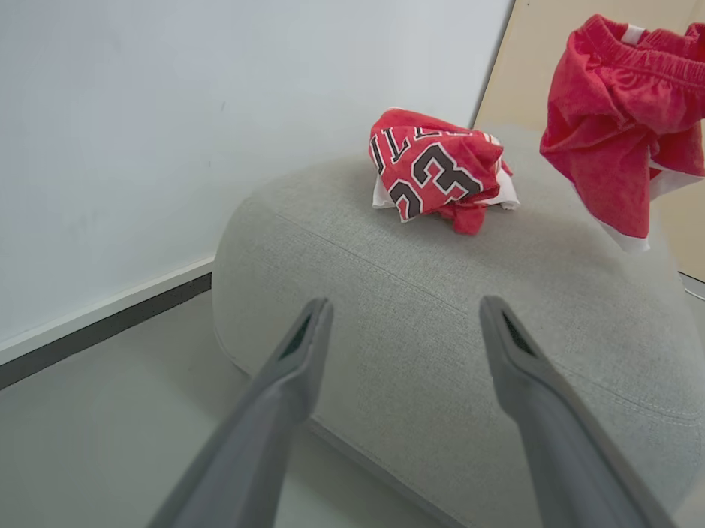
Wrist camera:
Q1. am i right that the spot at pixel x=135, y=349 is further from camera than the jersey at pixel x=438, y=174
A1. Yes

